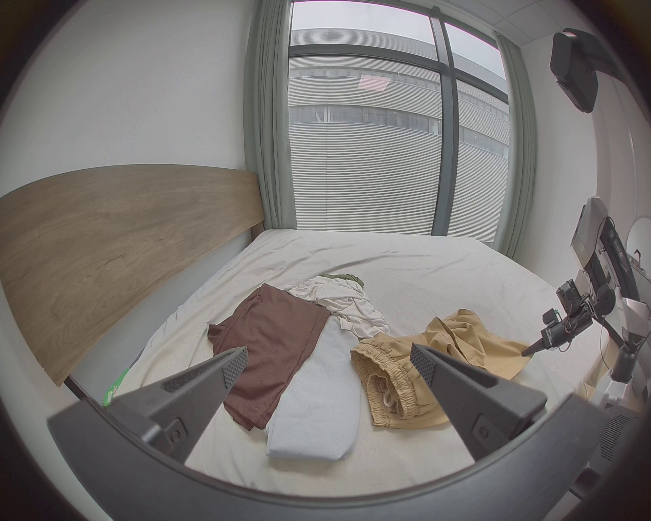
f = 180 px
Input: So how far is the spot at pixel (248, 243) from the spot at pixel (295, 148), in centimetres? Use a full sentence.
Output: The 3D distance between the spot at pixel (248, 243) and the spot at pixel (295, 148) comes to 87.8 centimetres.
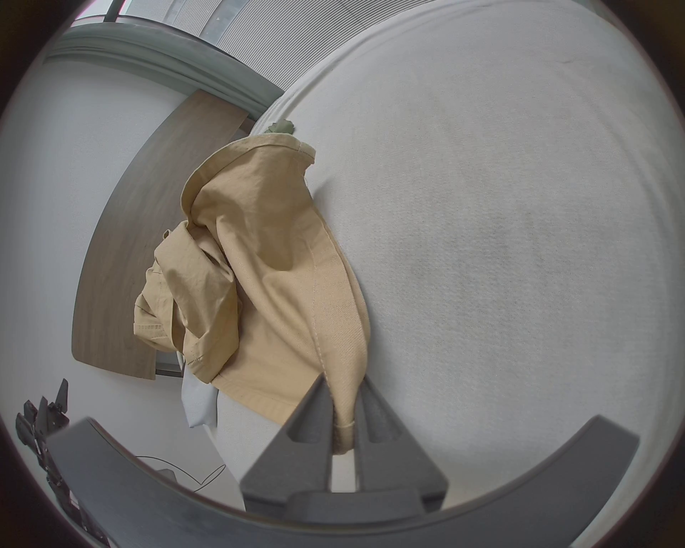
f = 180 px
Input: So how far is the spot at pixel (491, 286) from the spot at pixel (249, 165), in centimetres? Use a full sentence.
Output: The 3D distance between the spot at pixel (491, 286) and the spot at pixel (249, 165) comes to 15.9 centimetres.
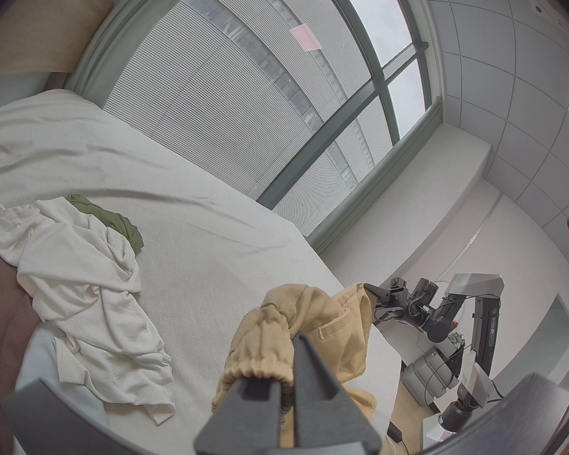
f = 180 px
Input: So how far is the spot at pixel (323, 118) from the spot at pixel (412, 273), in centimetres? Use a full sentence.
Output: The 3D distance between the spot at pixel (323, 118) and the spot at pixel (412, 273) comes to 232.6 centimetres.
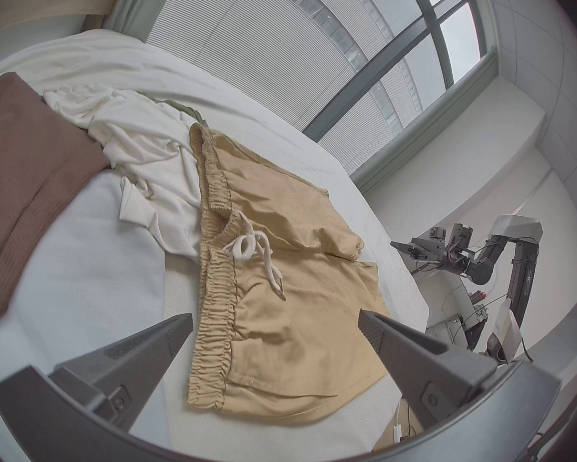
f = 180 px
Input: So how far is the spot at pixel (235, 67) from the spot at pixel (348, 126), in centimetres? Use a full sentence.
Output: The 3D distance between the spot at pixel (235, 67) and the spot at pixel (348, 126) comes to 102.4 centimetres.
